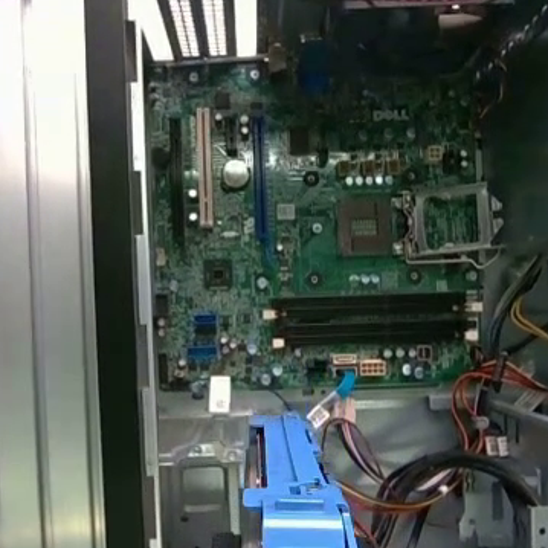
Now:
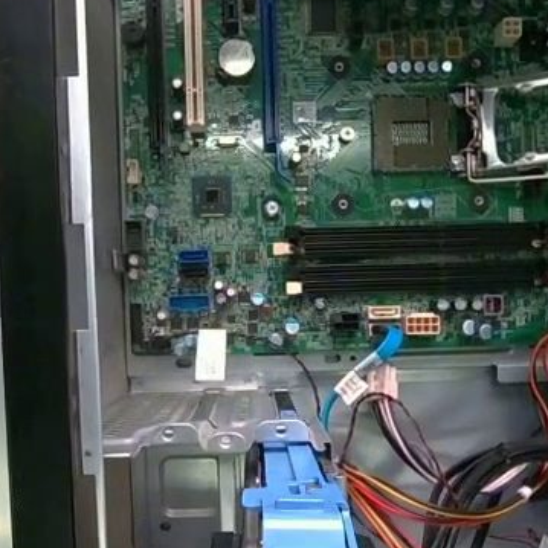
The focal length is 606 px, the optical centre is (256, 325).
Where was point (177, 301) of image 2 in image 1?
[193, 351]
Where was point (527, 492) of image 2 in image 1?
[444, 489]
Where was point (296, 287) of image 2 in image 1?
[280, 342]
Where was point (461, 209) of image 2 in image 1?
[401, 282]
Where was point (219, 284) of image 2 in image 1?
[223, 339]
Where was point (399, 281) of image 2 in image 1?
[355, 336]
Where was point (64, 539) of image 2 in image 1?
[136, 515]
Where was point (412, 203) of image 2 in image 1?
[365, 279]
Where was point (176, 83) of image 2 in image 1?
[191, 191]
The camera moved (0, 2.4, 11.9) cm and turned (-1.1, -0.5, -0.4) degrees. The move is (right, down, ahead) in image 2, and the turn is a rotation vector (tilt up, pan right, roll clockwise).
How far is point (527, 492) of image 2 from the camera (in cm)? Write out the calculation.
Match in image 1: (444, 489)
Lens distortion: small
With the camera's turn undone = (444, 489) rotated by (1.1, 0.5, 0.4) degrees = (448, 478)
Disparity in x = 448 - 527 = -79 px
Pixels from centre = 448 - 256 = 192 px
Depth = (focal length · move right - pixels from centre · move ahead) / disparity = (606 · 0 - 192 · 11.9) / (-79) = (0 - 2284.8) / (-79) = -2284.8 / (-79) = 28.9 cm
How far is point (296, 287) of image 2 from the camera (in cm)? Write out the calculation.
Match in image 1: (280, 342)
Lens distortion: small
With the camera's turn undone = (280, 342) rotated by (1.1, 0.5, 0.4) degrees = (285, 331)
Disparity in y = 331 - 287 = 44 px
Pixels from centre = 331 - 325 = 6 px
Depth = (focal length · move down - pixels from centre · move ahead) / disparity = (606 · 2.4 - 6 · 11.9) / 44 = (1454.4 - 71.4) / 44 = 1383 / 44 = 31.4 cm
